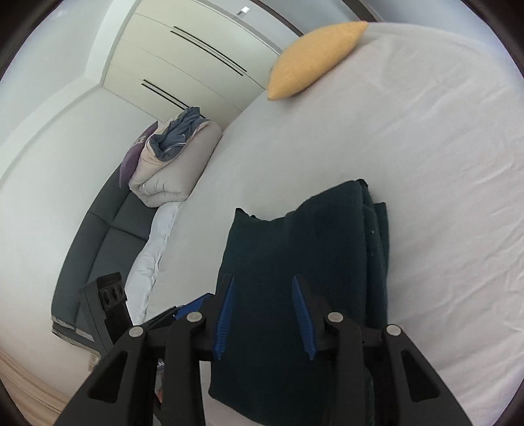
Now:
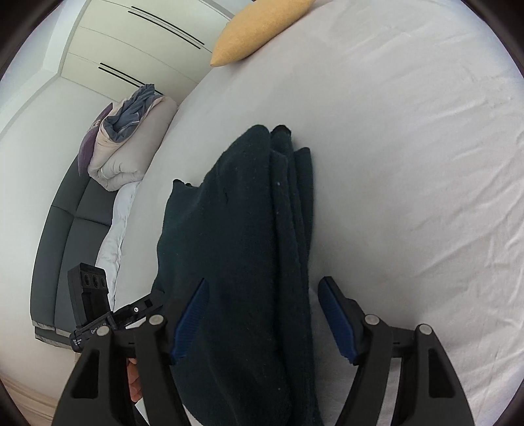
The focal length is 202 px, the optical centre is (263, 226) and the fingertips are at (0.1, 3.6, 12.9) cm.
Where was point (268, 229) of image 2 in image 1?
[363, 267]
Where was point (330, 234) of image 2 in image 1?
[401, 273]
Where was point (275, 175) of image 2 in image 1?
[369, 224]
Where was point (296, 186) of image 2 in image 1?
[376, 236]
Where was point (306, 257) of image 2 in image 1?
[386, 291]
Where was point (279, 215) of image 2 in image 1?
[373, 257]
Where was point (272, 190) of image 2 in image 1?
[367, 236]
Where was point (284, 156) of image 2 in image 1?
[372, 210]
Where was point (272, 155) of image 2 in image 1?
[364, 208]
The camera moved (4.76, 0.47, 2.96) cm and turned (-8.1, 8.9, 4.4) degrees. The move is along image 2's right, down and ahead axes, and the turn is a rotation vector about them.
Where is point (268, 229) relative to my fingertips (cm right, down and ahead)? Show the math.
Same point in image 1: (363, 267)
Lens distortion: too large to triangulate
Estimated depth ≈ 11.8 cm
Right of the camera = (x - centre x) × depth / focal length = (268 - 263) × 11.8 / 202 = 0.3 cm
Down from the camera = (y - centre y) × depth / focal length = (229 - 226) × 11.8 / 202 = 0.2 cm
From the fingertips = (right, down, depth) - fingertips = (0.3, 0.2, 11.8) - (0.1, 3.6, 12.9) = (0.2, -3.4, -1.1) cm
Between the fingers? no
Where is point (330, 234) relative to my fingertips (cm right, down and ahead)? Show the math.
Same point in image 1: (401, 273)
Lens distortion: too large to triangulate
Estimated depth ≈ 11.6 cm
Right of the camera ≈ 4.0 cm
Down from the camera ≈ 0.5 cm
From the fingertips = (right, down, depth) - fingertips = (4.0, 0.5, 11.6) - (0.1, 3.6, 12.9) = (3.9, -3.1, -1.3) cm
Between the fingers? no
